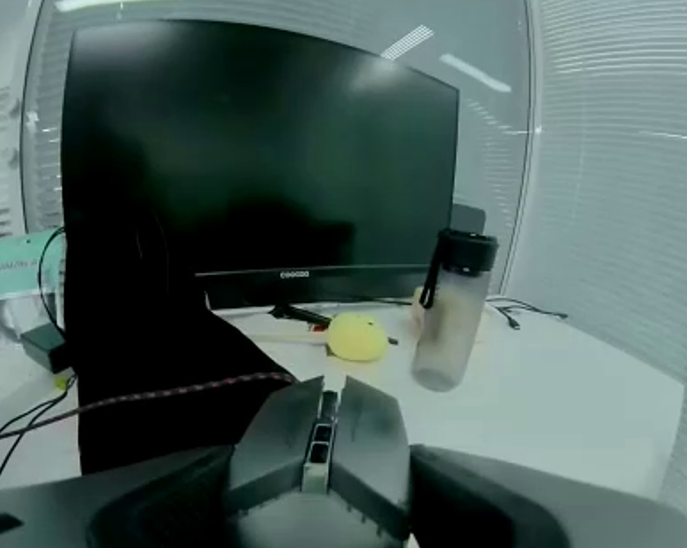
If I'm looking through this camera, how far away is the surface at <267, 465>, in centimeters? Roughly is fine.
7
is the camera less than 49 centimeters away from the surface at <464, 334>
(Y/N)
Y.
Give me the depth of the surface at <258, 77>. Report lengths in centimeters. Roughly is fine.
31
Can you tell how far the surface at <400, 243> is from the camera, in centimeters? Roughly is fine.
47
